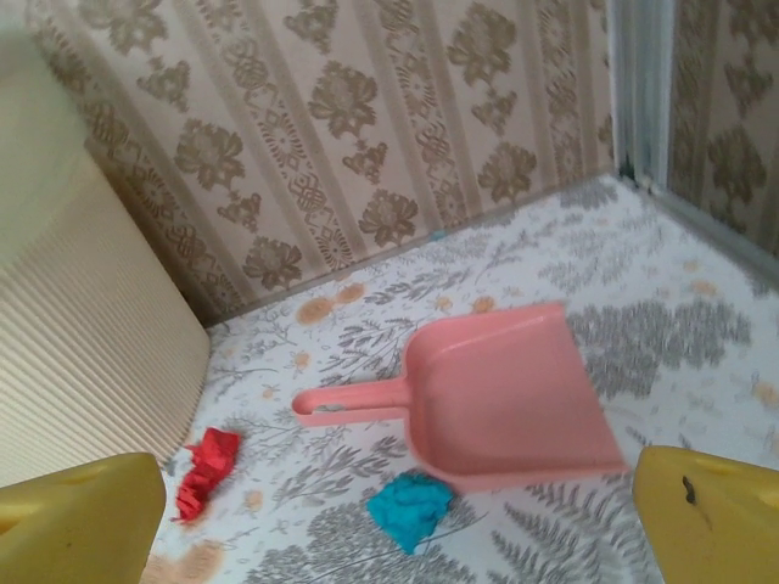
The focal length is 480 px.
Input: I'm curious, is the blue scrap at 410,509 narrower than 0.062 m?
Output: Yes
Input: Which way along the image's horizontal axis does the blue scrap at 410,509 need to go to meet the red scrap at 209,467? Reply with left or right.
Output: Left
